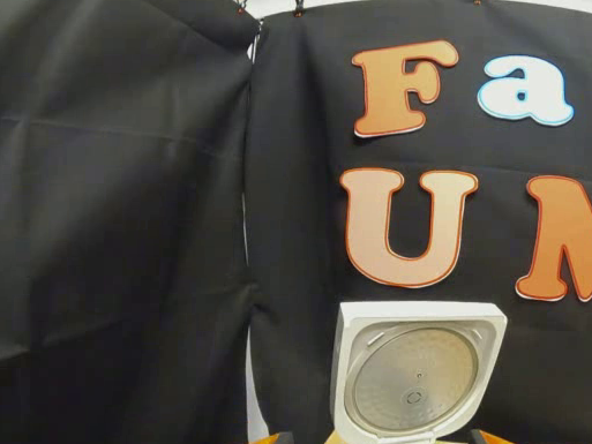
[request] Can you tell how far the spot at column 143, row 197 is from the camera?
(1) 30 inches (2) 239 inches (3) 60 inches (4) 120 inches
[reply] (1) 30 inches
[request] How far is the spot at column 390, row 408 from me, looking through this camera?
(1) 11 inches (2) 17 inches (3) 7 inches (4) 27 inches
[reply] (2) 17 inches
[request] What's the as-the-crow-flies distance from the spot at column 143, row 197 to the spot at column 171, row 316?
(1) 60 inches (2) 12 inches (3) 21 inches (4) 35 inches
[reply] (2) 12 inches
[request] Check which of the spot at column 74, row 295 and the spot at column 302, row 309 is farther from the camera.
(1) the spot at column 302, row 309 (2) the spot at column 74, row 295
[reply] (1) the spot at column 302, row 309
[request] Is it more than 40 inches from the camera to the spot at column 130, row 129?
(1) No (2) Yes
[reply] (1) No
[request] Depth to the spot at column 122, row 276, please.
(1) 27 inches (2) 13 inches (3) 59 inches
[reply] (1) 27 inches
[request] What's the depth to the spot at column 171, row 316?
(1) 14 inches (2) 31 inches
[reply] (2) 31 inches
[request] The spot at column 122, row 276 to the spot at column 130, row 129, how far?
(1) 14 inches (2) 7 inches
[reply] (1) 14 inches
